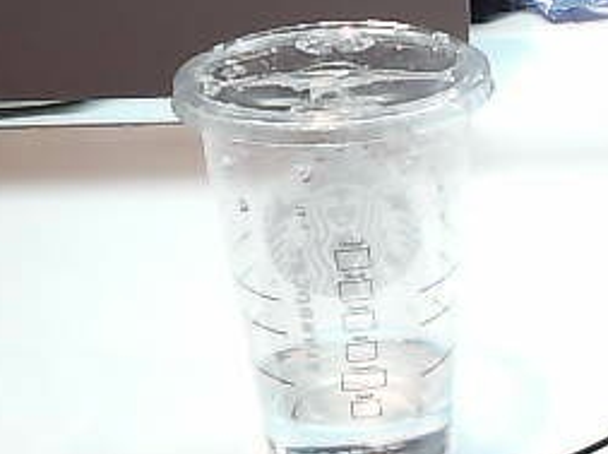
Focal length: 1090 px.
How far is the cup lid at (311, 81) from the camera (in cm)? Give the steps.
Actual size ≈ 9.3 cm
Endpoints: (173, 90), (489, 71)
Size in pixels = sqrt((489 - 173)^2 + (90 - 71)^2) = 317 px
Distance = focal length * actual size / size in pixels = 1090 * 9.3 / 317 = 32.0 cm
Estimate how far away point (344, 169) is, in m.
0.30
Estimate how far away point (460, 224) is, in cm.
34.3
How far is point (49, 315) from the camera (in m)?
0.50
